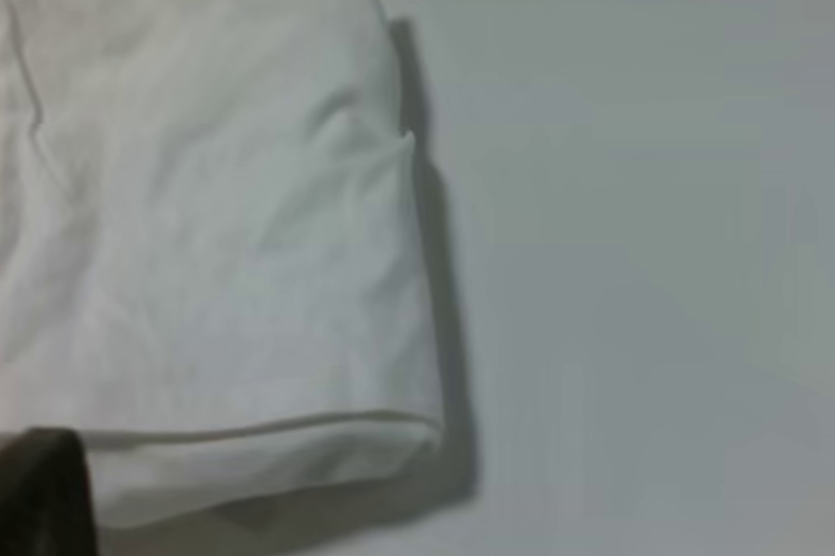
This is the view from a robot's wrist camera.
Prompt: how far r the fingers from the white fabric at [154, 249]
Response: 32.1 centimeters.

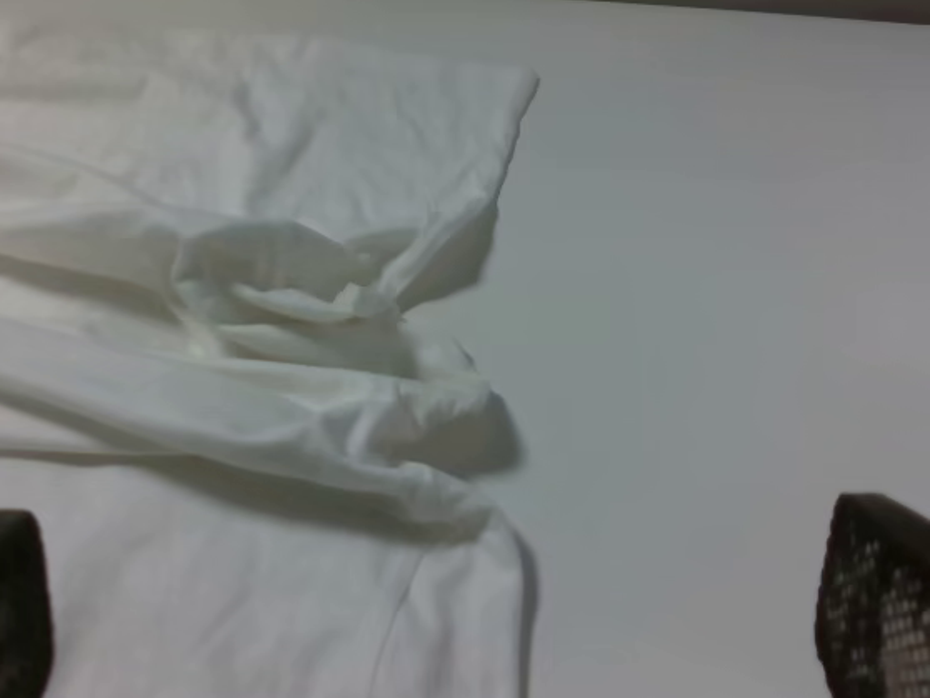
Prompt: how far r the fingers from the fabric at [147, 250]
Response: 34.4 centimeters.

